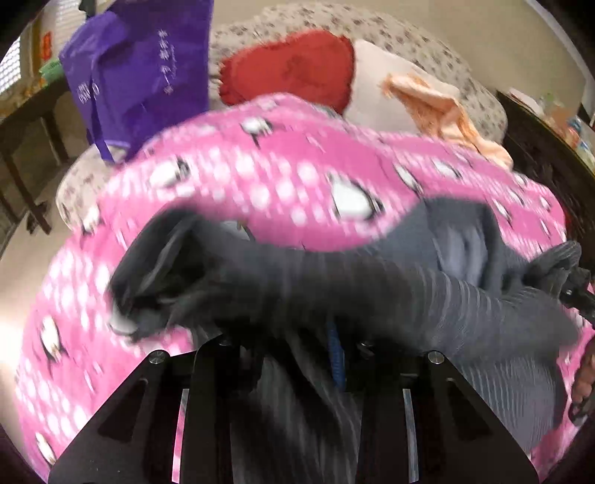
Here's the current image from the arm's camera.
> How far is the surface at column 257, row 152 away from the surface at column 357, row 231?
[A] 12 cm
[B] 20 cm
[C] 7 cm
[A]
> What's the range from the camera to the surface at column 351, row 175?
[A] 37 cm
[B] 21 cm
[B]
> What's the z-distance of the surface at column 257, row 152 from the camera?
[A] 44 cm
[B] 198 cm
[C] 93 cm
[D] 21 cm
[D]
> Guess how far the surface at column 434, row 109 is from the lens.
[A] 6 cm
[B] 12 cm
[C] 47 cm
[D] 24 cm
[C]
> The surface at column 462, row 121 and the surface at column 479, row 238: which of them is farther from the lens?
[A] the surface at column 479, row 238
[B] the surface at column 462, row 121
[B]
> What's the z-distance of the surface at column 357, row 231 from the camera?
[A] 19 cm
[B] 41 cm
[A]
